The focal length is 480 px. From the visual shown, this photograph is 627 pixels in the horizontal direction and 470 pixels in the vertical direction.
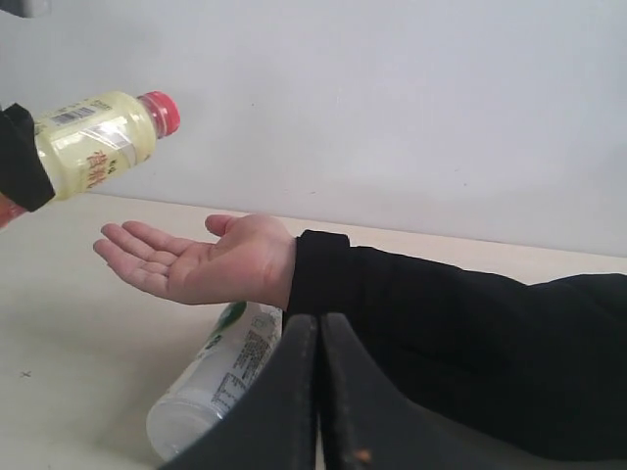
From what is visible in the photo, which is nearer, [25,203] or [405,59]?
[25,203]

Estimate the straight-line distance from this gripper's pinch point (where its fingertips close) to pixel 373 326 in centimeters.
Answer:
19.4

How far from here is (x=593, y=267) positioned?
651 millimetres

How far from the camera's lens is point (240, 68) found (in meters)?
0.665

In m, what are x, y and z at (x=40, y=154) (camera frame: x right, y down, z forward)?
(-0.157, -0.035, 0.281)

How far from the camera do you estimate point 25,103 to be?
74.8 cm

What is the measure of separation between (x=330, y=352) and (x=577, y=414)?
26.0 centimetres

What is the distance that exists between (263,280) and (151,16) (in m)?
0.496

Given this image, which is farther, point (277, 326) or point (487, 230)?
point (487, 230)

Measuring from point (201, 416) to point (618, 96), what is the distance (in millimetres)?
599

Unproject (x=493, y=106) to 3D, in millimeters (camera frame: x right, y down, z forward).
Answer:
(234, -141, 628)

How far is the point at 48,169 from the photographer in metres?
0.286

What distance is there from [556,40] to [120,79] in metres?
0.583

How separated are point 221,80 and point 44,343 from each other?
401mm

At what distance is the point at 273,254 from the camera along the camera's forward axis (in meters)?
0.325

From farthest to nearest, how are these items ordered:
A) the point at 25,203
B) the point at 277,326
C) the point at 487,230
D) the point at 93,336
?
1. the point at 487,230
2. the point at 93,336
3. the point at 277,326
4. the point at 25,203

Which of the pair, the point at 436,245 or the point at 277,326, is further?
the point at 436,245

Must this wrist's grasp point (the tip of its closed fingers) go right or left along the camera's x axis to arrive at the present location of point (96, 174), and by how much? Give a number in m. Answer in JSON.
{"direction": "left", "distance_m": 0.142}

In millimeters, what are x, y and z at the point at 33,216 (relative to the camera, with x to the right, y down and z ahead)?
(-389, 2, 681)

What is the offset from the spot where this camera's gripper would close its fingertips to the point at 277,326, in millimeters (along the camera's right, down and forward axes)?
(-30, 59, 282)

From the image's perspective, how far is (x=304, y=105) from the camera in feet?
2.202

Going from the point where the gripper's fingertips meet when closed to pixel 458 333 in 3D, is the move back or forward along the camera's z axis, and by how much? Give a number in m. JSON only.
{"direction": "forward", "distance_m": 0.178}

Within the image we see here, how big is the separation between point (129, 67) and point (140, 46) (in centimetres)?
3.6

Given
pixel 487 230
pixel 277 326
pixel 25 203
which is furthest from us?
pixel 487 230

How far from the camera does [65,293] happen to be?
518 mm

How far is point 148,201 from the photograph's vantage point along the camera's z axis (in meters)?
0.759

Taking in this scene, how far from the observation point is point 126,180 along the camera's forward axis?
0.775 m
